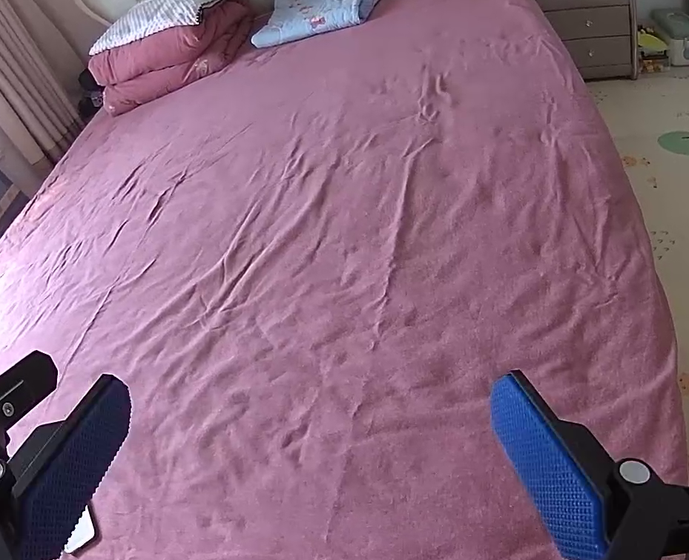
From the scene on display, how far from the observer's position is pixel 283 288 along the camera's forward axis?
0.716 meters

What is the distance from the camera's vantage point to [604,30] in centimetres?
135.4

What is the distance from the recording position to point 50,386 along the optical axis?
0.153m

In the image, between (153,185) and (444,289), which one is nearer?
(444,289)

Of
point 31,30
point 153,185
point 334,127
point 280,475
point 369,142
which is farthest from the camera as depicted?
point 31,30

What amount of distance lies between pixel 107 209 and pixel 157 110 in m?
0.618

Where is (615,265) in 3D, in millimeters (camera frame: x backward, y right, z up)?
(-534, 365, 14)

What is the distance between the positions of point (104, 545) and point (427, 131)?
90.0 centimetres

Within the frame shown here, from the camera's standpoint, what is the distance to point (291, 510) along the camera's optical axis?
480 mm

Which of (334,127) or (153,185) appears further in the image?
(153,185)

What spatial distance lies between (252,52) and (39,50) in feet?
4.542

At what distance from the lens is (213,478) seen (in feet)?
1.774

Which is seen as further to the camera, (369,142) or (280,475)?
(369,142)

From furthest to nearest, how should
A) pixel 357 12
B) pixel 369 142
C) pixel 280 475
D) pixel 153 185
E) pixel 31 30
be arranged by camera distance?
pixel 31 30 → pixel 357 12 → pixel 153 185 → pixel 369 142 → pixel 280 475

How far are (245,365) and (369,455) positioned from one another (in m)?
0.240

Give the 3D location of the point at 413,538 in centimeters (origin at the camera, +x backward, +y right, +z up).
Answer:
(-41.5, 7.5, -26.8)

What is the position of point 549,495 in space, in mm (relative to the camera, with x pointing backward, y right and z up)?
(-95, 51, -53)

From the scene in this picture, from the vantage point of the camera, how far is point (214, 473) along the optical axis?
0.544 metres

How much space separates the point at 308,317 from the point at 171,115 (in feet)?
3.803

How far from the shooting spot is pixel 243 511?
49.8 centimetres

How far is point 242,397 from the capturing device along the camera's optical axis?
0.606m

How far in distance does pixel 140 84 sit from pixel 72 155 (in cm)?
43.4

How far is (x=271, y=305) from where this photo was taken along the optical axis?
701mm
